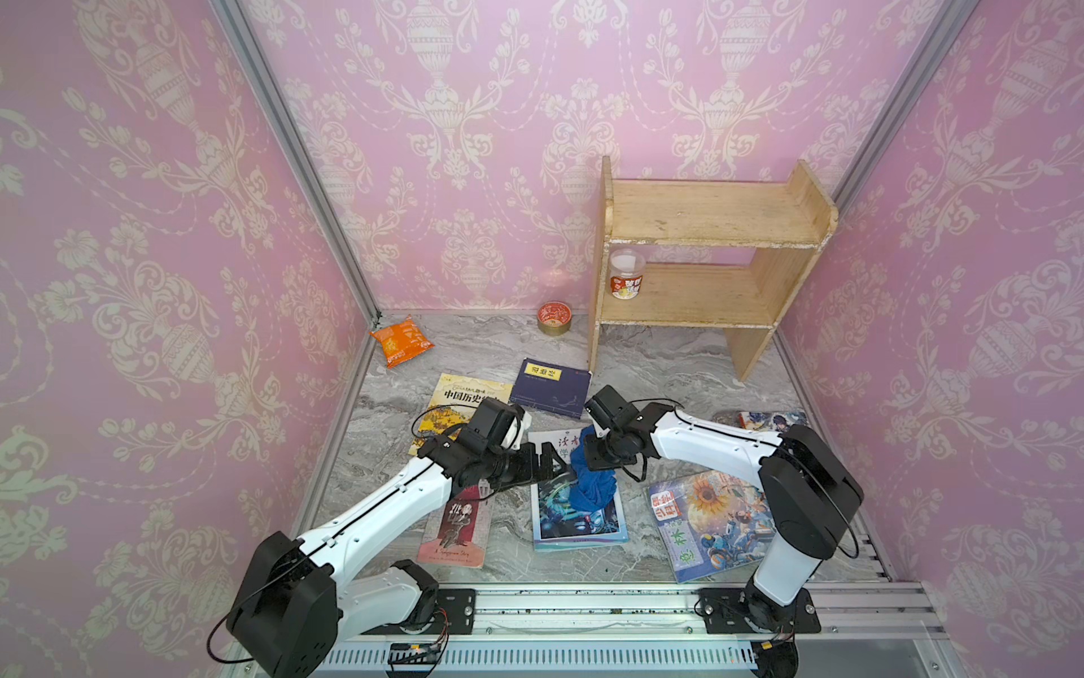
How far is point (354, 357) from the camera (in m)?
1.188
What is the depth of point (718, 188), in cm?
87.0
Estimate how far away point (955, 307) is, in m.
0.723
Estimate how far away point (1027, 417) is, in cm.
60.9
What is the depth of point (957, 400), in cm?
71.4
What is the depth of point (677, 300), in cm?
96.7
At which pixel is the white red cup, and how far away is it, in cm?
(627, 266), 94.5 cm
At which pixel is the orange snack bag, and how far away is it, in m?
(401, 342), 1.117 m
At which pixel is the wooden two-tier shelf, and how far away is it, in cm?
(786, 223), 79.1 cm
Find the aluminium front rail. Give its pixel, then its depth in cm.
(591, 631), 72.9 cm
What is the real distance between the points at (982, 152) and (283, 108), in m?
1.251
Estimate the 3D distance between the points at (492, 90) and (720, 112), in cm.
46.2
